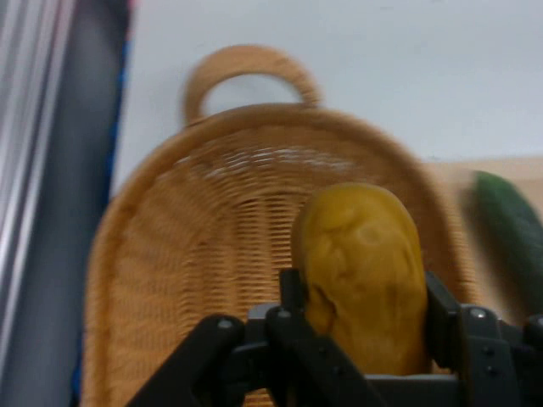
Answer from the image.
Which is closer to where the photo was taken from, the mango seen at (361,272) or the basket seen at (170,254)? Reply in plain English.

Of the mango seen at (361,272) and the basket seen at (170,254), nearest the camera position is the mango.

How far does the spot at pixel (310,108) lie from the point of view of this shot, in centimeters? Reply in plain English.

The spot at pixel (310,108) sits 41.2 centimeters from the camera.

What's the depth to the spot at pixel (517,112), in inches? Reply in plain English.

In this image, the depth of the spot at pixel (517,112) is roughly 17.8 inches.

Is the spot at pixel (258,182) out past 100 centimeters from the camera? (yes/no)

no

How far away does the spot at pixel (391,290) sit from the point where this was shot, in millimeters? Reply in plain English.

The spot at pixel (391,290) is at a depth of 151 millimeters.

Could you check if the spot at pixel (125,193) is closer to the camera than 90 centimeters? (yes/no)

yes

